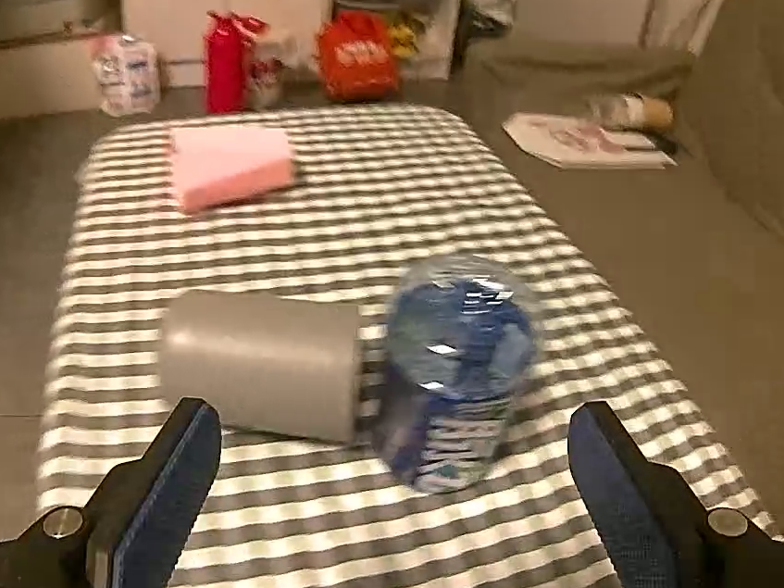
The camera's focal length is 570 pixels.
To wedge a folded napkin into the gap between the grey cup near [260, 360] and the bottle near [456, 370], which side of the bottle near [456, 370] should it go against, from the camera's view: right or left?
left
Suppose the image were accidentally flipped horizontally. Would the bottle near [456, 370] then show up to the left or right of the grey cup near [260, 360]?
left
